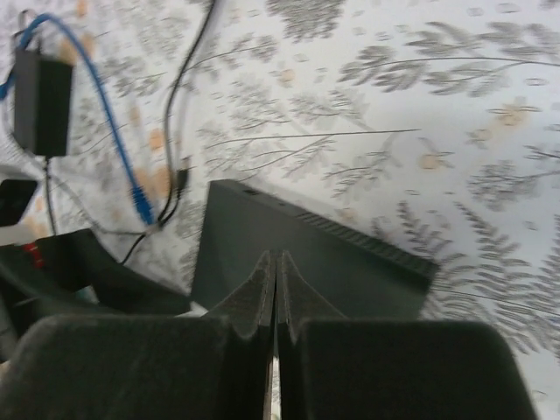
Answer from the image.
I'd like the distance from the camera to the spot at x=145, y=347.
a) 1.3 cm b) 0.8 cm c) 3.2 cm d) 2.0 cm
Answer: c
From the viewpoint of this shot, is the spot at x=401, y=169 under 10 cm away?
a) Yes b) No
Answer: b
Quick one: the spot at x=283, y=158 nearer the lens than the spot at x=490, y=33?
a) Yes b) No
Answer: b
